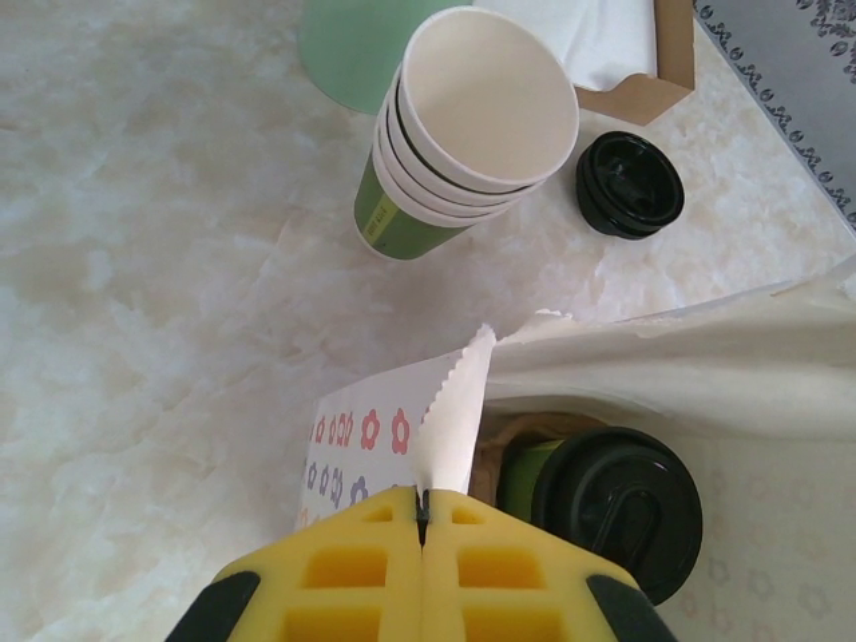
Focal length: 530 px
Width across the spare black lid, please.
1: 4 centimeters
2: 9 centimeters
2
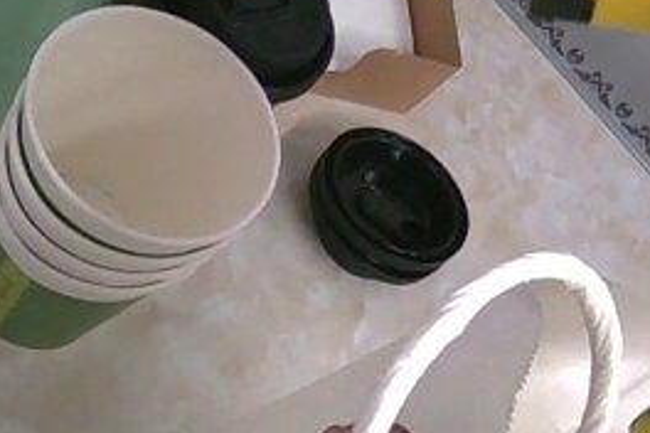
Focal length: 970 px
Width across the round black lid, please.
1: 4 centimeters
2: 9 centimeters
2
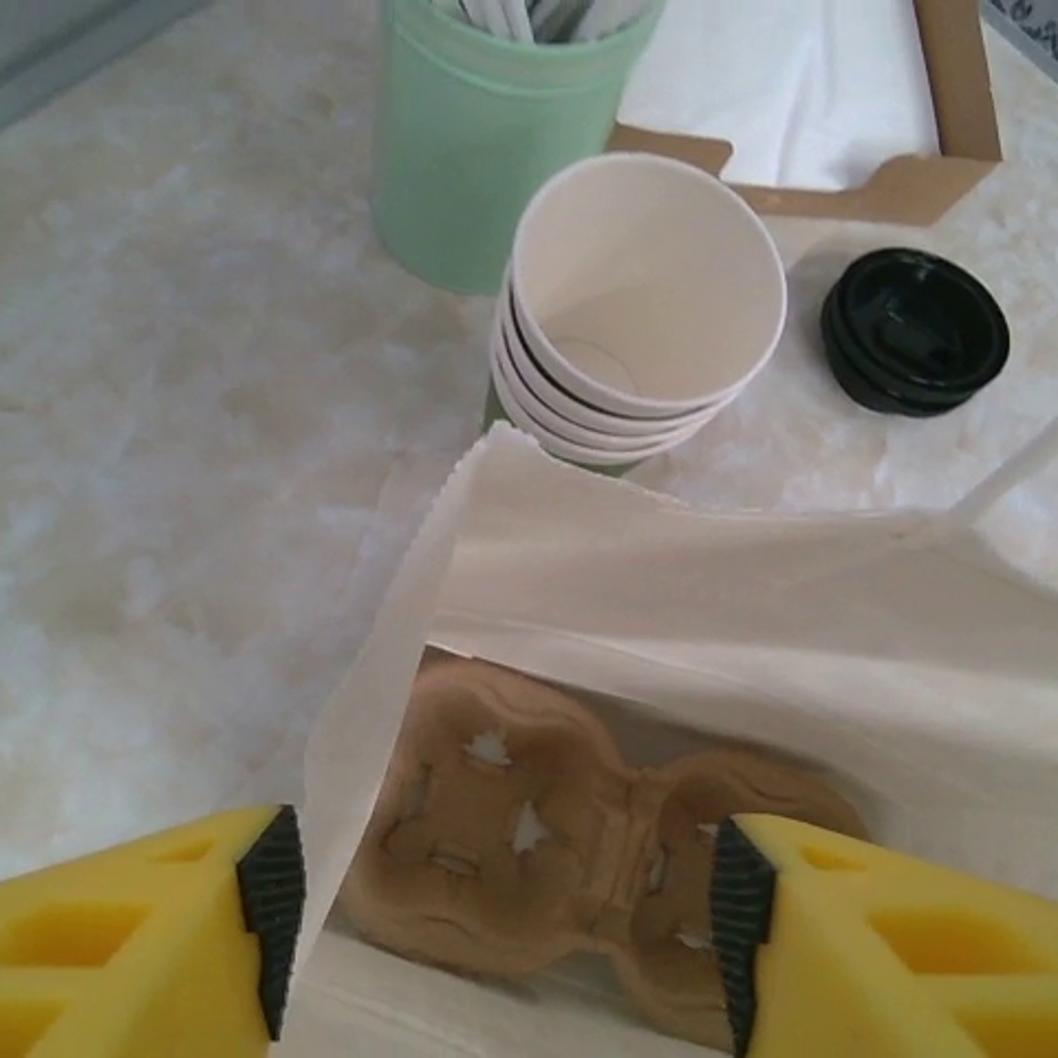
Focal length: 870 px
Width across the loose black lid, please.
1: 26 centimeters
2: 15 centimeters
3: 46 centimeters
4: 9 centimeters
4
